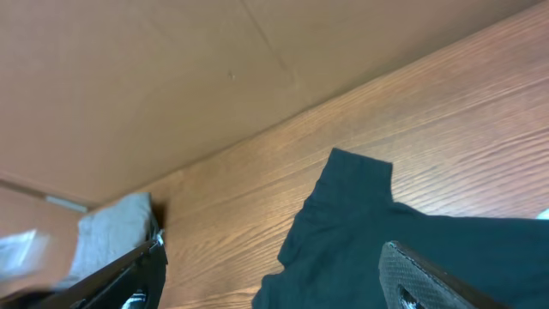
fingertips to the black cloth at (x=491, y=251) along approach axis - 21.9 cm
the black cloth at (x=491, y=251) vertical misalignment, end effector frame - down: 21.0 cm
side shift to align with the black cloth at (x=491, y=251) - right: 30.0 cm
